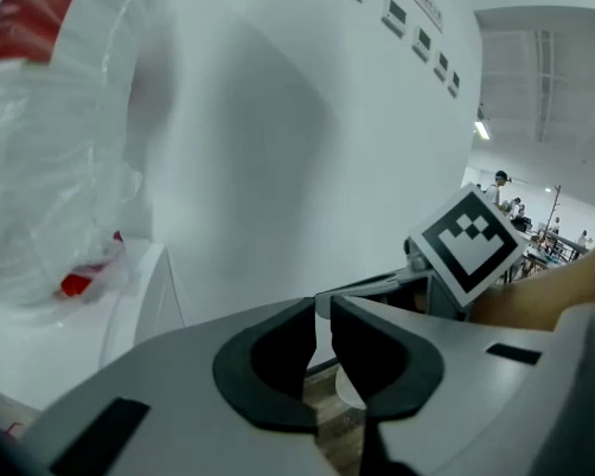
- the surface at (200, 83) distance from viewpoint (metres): 0.198
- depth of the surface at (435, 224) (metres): 0.101
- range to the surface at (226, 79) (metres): 0.208
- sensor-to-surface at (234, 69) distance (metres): 0.202
